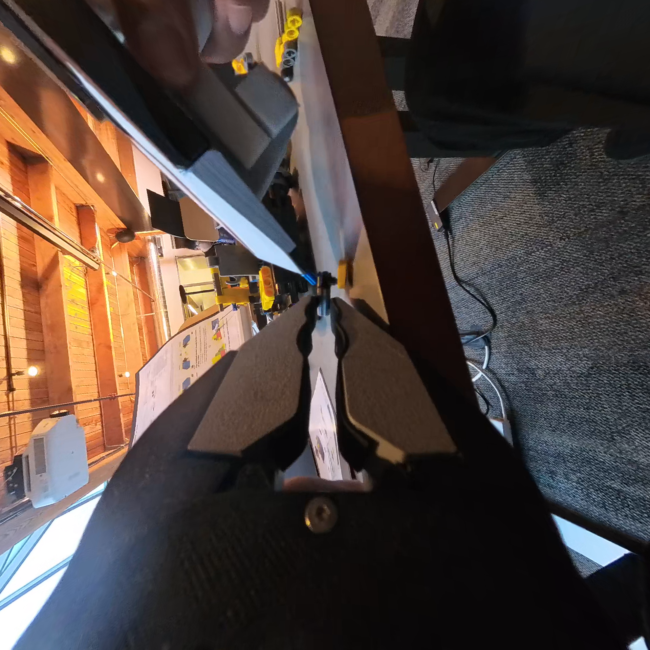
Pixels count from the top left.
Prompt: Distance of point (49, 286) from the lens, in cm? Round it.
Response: That's 393 cm.

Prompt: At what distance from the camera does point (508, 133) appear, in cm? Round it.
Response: Its depth is about 19 cm.

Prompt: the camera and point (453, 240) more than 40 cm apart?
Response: Yes

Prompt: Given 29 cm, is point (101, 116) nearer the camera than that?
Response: Yes

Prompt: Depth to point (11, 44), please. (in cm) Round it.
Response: It's about 312 cm away.

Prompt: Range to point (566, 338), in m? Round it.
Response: About 0.67 m.

